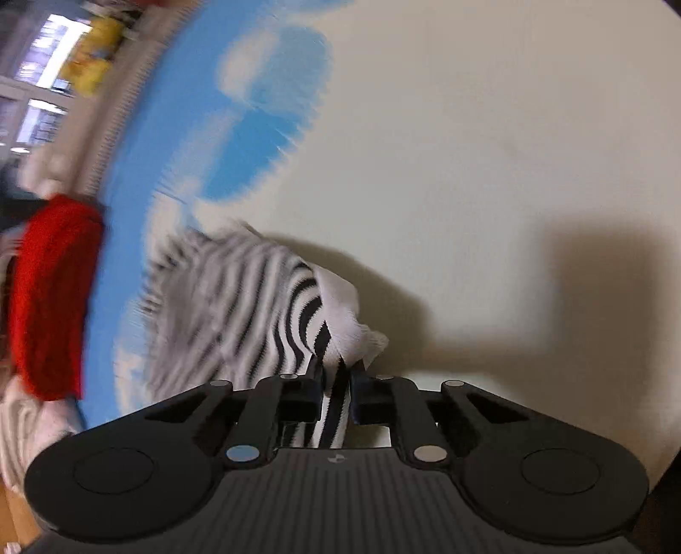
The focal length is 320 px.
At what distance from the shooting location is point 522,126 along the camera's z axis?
6.61 inches

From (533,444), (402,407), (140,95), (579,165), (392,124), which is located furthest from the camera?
(140,95)

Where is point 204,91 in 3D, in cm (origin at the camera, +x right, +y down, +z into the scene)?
(-23.0, -33.2, 43.3)

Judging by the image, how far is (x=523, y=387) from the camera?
0.157 m

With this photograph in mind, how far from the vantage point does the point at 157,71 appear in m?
0.699

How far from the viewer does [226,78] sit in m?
0.397

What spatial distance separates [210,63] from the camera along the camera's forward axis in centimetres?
45.5

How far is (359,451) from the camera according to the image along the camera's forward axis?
0.191 feet

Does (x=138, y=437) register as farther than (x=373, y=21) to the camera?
No

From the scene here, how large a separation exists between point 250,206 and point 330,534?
1.000 ft

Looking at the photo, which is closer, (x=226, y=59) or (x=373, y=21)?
(x=373, y=21)

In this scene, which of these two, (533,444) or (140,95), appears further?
(140,95)

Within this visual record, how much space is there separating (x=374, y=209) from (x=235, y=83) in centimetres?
33.1

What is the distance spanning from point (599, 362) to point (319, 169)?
25.2 centimetres

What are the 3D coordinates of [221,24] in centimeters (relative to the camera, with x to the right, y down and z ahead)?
(-25.8, -57.4, 48.3)

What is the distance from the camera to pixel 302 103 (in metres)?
0.281

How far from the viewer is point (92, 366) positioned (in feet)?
2.078

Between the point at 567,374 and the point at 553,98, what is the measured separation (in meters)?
0.182

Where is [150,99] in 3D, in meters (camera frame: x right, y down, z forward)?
(-0.516, -0.510, 0.643)

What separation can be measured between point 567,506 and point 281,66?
16.95 inches

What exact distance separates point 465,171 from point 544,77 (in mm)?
104

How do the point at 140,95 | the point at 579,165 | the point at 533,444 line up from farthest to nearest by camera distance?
1. the point at 140,95
2. the point at 579,165
3. the point at 533,444

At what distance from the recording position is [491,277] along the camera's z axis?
0.178 meters
